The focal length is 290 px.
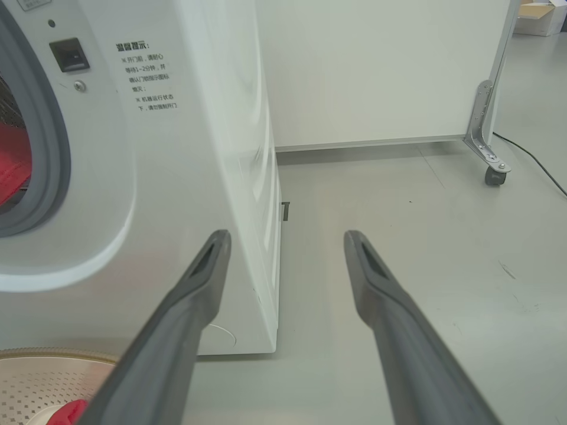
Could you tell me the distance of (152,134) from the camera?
228mm

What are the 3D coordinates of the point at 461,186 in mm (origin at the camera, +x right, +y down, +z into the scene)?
(483, -71, 797)

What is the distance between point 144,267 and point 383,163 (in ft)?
2.671

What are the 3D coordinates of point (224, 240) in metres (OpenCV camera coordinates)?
(-0.022, 0.010, 0.105)

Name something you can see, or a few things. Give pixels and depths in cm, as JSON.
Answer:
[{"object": "white panel", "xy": [381, 71], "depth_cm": 77.3}, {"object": "caster", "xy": [494, 175], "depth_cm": 76.0}]

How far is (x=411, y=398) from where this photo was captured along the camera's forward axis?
58 mm

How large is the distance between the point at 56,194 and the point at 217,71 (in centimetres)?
20.2

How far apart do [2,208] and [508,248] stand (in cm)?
84.7

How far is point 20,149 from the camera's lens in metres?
0.275

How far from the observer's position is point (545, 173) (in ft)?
2.637

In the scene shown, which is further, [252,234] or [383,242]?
[383,242]

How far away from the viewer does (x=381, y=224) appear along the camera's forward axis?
0.713 m

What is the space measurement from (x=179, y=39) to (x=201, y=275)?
17.6 cm

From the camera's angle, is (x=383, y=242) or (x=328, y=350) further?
(x=383, y=242)

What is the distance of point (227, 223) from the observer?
0.282 metres

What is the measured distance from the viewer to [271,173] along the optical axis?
64.1 centimetres

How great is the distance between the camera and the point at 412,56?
75.0 centimetres

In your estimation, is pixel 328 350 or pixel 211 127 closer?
pixel 211 127
